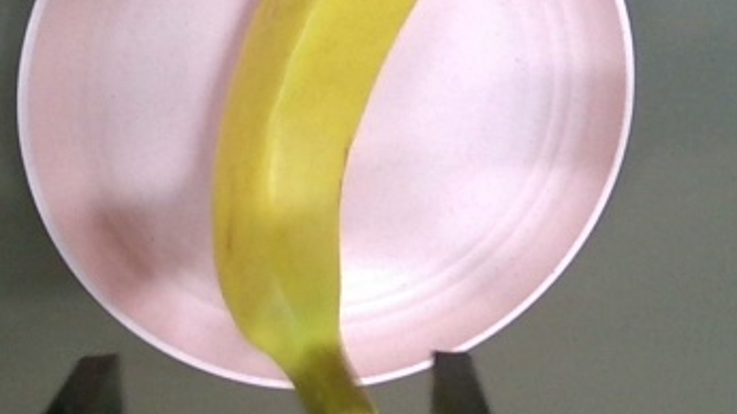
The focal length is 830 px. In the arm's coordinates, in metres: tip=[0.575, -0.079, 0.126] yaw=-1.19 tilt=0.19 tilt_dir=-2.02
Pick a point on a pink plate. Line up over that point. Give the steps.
Pink plate: pixel (498, 131)
Spot straight below the gripper: (255, 245)
Gap right in the picture ≈ 0.088 m
Gap up in the picture ≈ 0.012 m
Picture right, in the arm's axes = (cos(yaw), sin(yaw)) = (cos(-1.19), sin(-1.19)) = (0.372, -0.928)
Picture up, in the arm's axes = (-sin(yaw), cos(yaw)) = (0.928, 0.372)
Move = gap right * picture right + gap up * picture up = 0.088 * (0.372, -0.928) + 0.012 * (0.928, 0.372) = (0.044, -0.077) m
Goal = tip + move = (0.575, -0.079) + (0.044, -0.077) = (0.619, -0.156) m
Distance to move = sqrt(0.044^2 + (-0.077)^2) = 0.089 m
Lined up before the move (within 0.02 m)? 0.089 >= 0.02, so no
